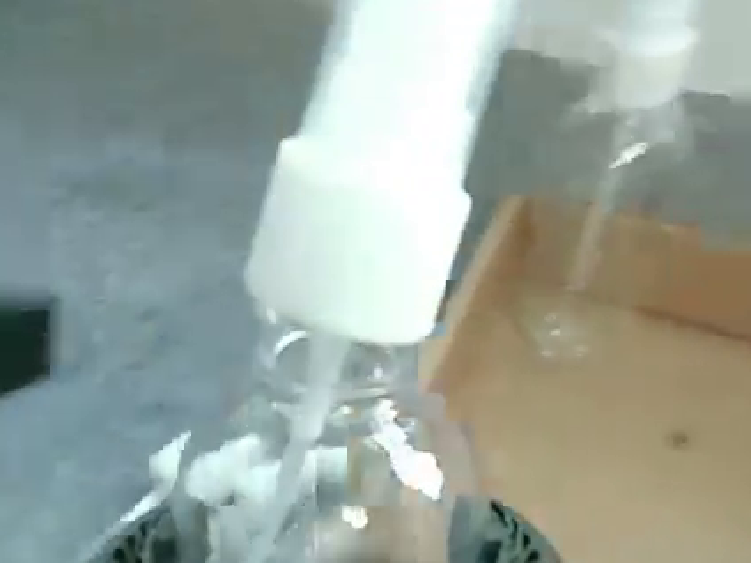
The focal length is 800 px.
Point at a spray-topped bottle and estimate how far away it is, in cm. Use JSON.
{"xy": [610, 160], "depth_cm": 23.3}
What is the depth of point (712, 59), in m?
0.392
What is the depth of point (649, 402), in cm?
28.1
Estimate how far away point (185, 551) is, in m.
0.104
